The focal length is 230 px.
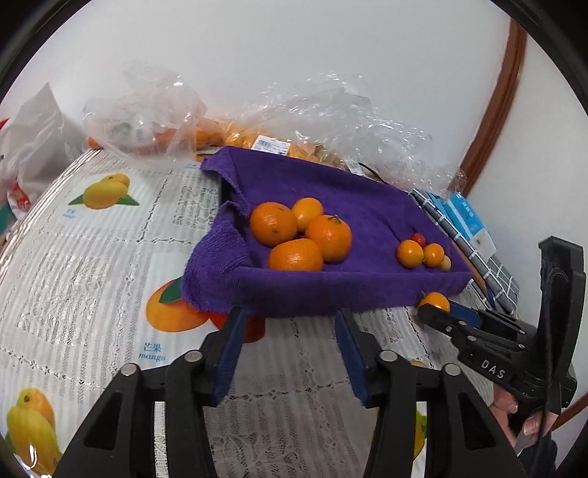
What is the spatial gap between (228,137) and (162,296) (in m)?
0.299

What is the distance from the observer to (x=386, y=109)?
0.417 metres

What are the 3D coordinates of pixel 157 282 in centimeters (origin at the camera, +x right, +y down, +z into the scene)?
(-9.4, 1.9, 14.0)

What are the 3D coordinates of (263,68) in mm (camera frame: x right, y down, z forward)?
(-51, -354, 317)

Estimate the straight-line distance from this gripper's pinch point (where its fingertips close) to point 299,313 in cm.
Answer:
3.0

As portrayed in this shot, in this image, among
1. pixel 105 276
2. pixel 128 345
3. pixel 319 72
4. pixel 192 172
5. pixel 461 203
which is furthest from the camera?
pixel 461 203

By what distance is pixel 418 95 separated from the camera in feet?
1.282

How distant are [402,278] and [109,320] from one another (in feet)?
0.735

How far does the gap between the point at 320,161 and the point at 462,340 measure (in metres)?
0.347

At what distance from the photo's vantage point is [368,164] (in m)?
0.398

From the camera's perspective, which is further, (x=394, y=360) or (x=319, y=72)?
(x=319, y=72)

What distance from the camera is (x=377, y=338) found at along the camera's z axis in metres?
0.169

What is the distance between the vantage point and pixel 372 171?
396 millimetres

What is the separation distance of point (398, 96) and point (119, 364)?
0.643m

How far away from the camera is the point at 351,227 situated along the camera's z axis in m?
0.271

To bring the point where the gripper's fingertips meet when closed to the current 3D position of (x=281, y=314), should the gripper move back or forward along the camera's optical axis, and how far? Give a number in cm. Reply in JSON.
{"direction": "forward", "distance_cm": 2.4}

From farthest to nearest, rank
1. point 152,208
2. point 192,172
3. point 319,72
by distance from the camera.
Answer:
1. point 319,72
2. point 192,172
3. point 152,208

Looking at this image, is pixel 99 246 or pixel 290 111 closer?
pixel 99 246

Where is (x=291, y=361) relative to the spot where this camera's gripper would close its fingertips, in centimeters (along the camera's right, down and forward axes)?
(0.1, 3.3, 0.4)

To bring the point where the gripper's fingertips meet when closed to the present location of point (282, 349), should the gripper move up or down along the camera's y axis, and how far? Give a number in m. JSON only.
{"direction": "down", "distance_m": 0.027}

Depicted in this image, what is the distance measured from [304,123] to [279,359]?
401 mm

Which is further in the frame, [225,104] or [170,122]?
[225,104]

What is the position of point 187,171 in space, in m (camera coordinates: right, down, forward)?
(-0.132, -0.108, 0.256)

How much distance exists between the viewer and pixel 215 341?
0.084m

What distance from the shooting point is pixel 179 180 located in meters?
0.236

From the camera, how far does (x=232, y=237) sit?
5.25 inches

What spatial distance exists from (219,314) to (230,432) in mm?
76
